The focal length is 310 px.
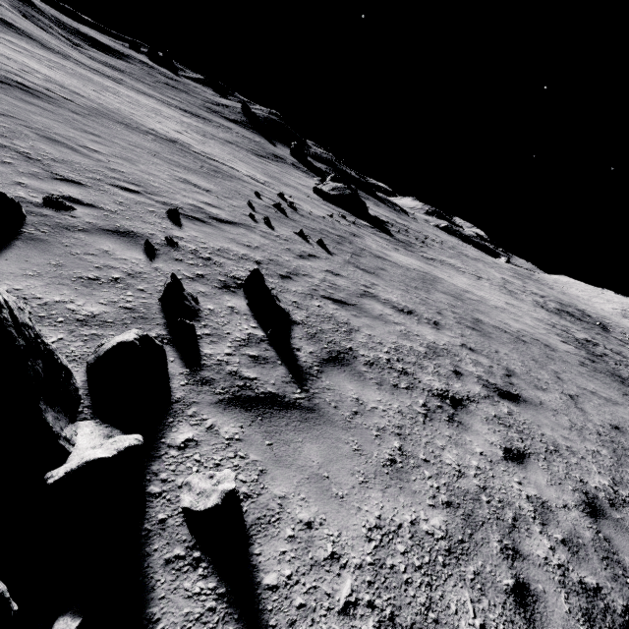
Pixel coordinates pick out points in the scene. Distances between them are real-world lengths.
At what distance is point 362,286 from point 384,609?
744 centimetres

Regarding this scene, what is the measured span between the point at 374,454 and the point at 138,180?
28.3 feet

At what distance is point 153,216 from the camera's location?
21.2 feet

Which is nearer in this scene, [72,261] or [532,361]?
[72,261]

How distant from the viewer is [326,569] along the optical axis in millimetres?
2205

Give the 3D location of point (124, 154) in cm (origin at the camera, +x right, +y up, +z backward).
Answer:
(-589, 495, -974)

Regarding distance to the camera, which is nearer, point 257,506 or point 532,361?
point 257,506

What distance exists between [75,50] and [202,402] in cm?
6854

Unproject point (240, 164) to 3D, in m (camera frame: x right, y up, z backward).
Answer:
(-5.26, 10.63, -22.30)

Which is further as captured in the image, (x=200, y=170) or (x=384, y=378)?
(x=200, y=170)

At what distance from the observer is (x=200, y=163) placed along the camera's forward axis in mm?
14773

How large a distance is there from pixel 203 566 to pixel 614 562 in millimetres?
4651

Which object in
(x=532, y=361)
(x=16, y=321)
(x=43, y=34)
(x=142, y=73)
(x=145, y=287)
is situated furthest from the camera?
(x=142, y=73)

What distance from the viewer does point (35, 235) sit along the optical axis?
409 cm

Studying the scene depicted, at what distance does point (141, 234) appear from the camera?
550cm

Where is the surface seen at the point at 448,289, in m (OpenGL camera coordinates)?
(6.46, 1.21, -15.15)

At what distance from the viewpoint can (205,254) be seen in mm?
6027

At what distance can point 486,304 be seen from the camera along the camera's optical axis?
16391mm

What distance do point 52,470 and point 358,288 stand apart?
749cm

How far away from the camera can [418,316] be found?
8820mm

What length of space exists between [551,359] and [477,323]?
3248 millimetres

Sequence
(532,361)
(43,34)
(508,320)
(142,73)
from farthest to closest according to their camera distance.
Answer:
1. (142,73)
2. (43,34)
3. (508,320)
4. (532,361)

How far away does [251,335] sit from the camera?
432 cm
